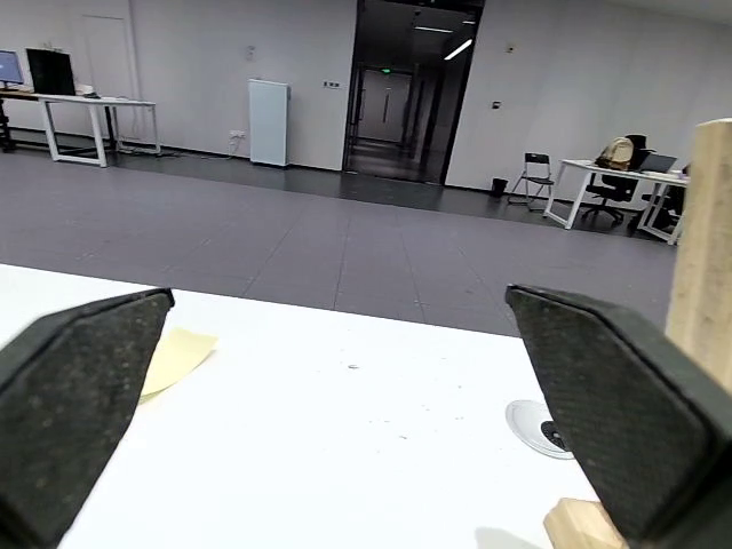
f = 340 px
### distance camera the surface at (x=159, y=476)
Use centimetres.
roughly 21.6 cm

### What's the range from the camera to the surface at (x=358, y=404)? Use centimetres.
roughly 29.3 cm

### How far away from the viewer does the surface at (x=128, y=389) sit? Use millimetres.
roughly 78 mm

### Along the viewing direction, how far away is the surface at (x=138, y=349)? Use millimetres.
roughly 82 mm

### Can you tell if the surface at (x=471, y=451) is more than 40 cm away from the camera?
no

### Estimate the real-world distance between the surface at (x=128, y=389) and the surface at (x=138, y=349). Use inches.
roughly 0.4 in

